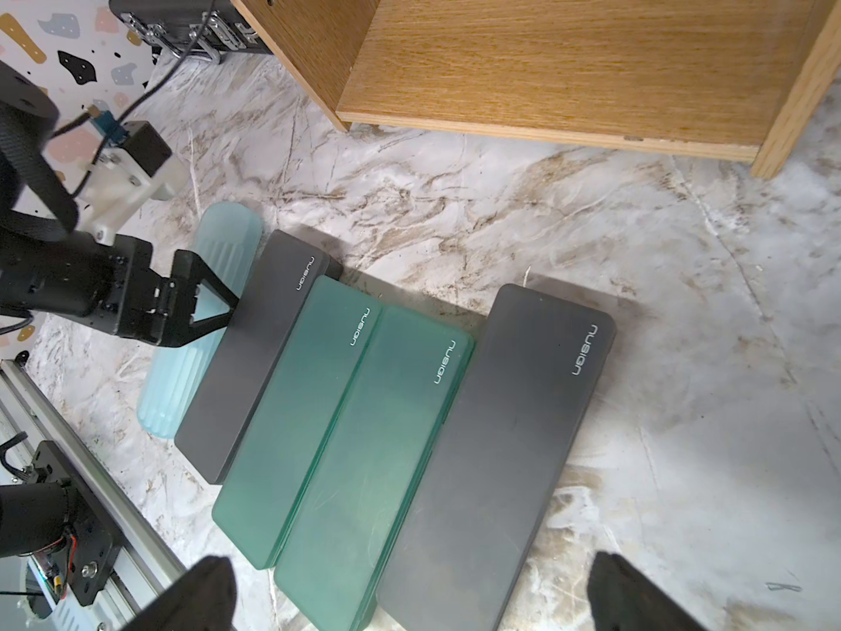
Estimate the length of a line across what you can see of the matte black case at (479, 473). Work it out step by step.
Real size: about 6.7 cm
Endpoints: (432, 454), (548, 501)
Size in the image = sqrt((548 - 432)^2 + (501 - 454)^2) = 125 px
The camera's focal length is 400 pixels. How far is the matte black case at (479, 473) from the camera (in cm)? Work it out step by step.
Depth = focal length * real size / size in the image = 400 * 6.7 / 125 = 21.4 cm
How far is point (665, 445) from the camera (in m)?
0.21
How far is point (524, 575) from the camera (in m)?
0.23
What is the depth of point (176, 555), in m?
0.35
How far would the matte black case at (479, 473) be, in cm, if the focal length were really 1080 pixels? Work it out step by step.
Depth = focal length * real size / size in the image = 1080 * 6.7 / 125 = 57.9 cm
